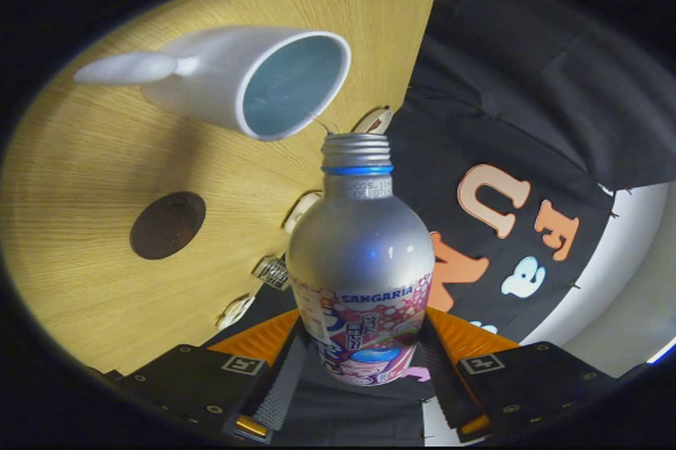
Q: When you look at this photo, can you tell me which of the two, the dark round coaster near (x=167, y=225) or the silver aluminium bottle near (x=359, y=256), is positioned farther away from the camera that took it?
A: Probably the dark round coaster.
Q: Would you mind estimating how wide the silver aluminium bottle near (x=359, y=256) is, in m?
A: I'd say 0.053 m.
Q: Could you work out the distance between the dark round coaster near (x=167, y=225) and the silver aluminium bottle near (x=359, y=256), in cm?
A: 27.4 cm
